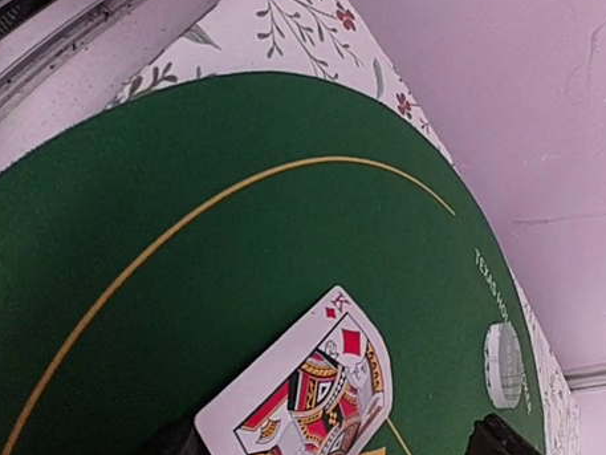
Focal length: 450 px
Question: Measured only along the gripper's pointing direction, how far away from the fingertips is the card at [284, 431]?
Answer: Roughly 17 millimetres

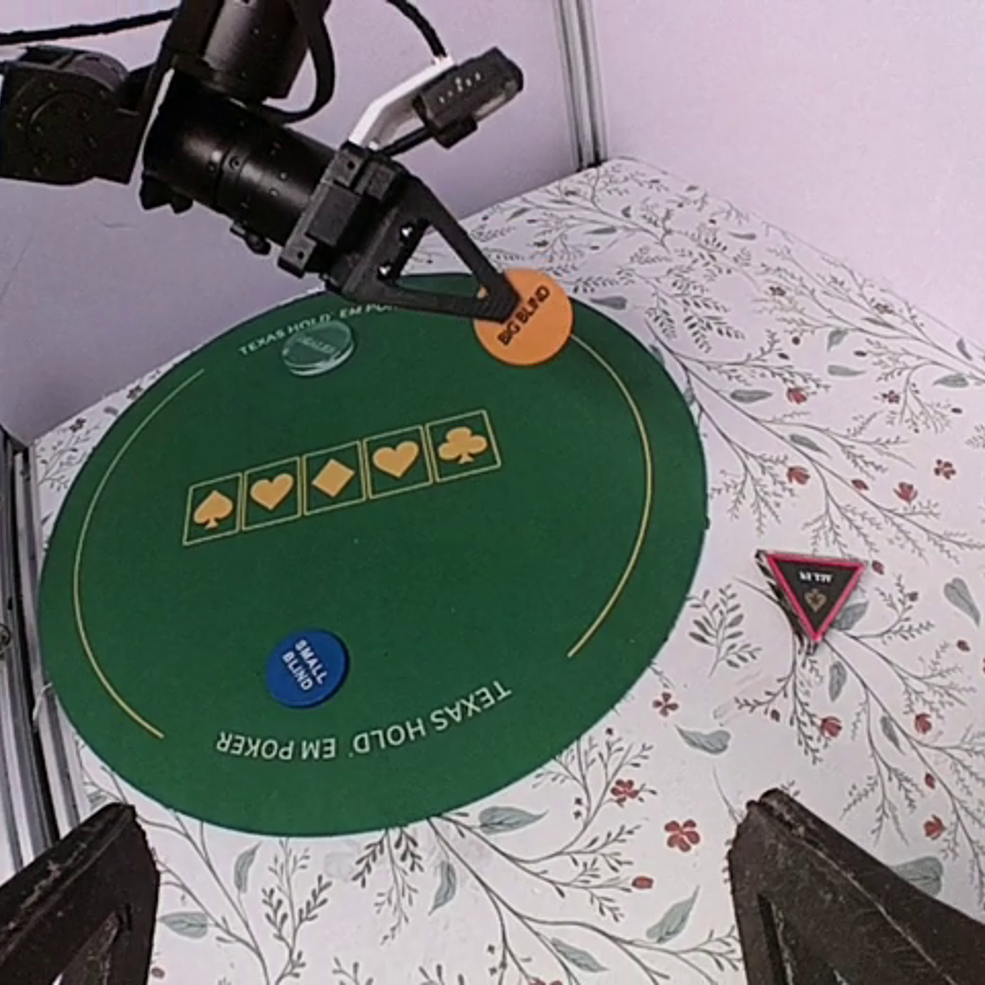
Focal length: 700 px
Question: Measured only along the gripper's pointing direction, how far away from the fingertips is the orange disc at [538, 329]?
Answer: Roughly 273 millimetres

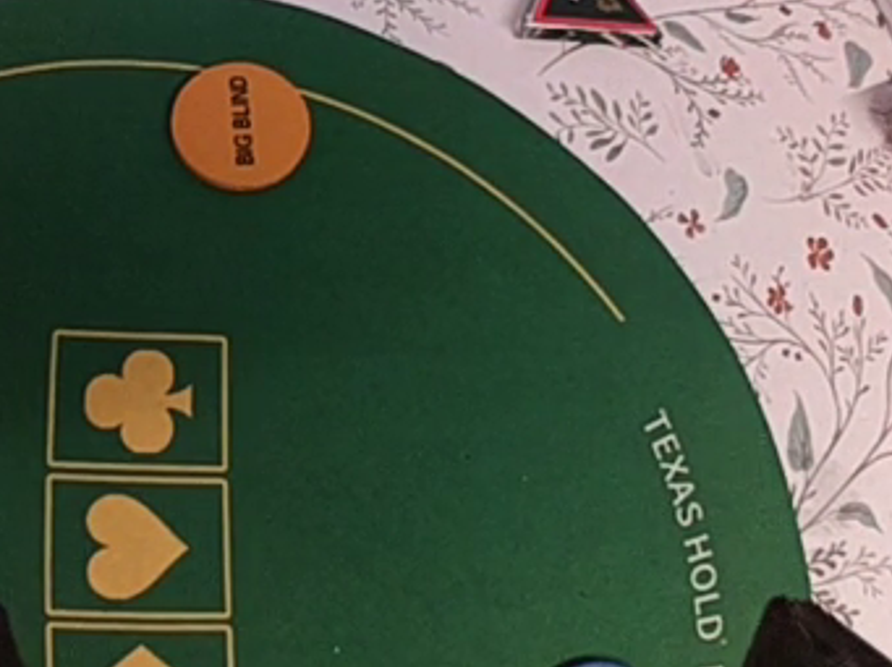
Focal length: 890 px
Question: Measured only along the gripper's pointing direction, how far away from the fingertips is the orange disc at [241, 124]?
Answer: Roughly 226 millimetres

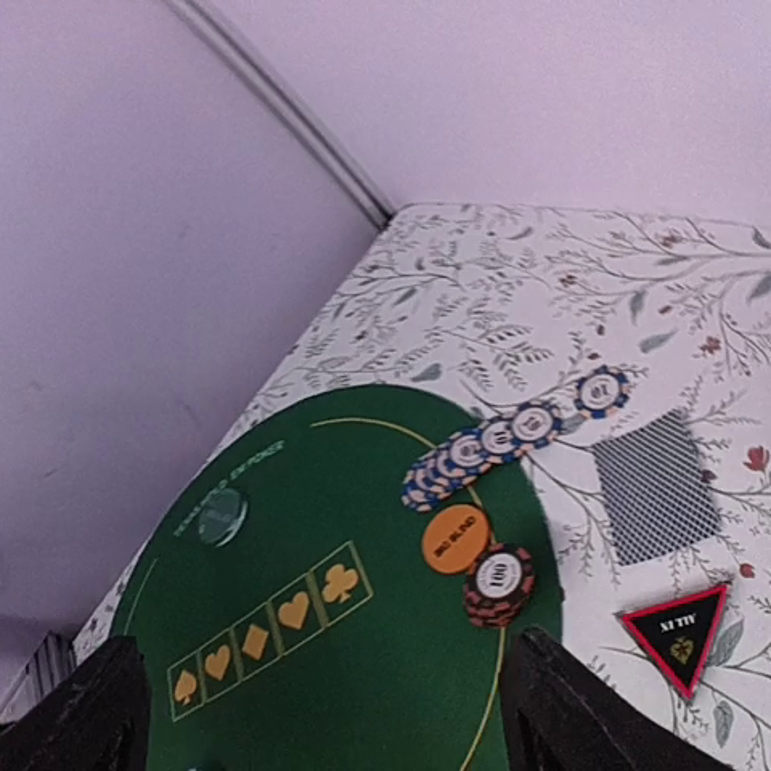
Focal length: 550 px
Question: Measured only along the gripper's pointing direction, how far away from the fingertips is the grey-blue-backed playing card at [659, 505]?
Answer: Roughly 147 millimetres

